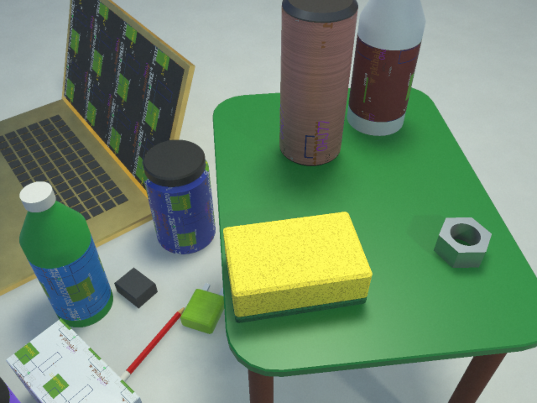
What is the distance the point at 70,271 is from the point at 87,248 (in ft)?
0.10

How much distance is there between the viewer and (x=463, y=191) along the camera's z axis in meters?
0.42

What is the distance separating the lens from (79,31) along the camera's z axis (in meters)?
0.83

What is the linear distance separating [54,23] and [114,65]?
20.19 inches

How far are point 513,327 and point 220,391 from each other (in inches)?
13.09

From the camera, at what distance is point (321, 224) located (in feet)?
1.14

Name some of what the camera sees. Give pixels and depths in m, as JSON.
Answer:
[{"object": "laptop", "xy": [93, 130], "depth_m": 0.850}, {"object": "charger", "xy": [203, 310], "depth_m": 0.606}]

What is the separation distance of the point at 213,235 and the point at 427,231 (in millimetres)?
369

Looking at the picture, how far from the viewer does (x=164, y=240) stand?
0.67 metres

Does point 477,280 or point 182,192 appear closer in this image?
point 477,280

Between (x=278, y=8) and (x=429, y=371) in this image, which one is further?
(x=278, y=8)

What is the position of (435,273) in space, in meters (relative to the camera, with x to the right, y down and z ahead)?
(0.115, 0.049, 0.358)

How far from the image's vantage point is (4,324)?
2.021 feet

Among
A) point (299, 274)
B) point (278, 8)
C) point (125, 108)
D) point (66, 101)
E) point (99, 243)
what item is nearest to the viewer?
point (299, 274)

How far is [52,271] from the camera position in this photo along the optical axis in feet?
1.76

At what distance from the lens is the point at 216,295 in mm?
620

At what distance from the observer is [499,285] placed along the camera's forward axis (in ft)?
1.15

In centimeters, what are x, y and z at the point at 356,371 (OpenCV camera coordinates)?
(9.7, 18.7, 57.3)
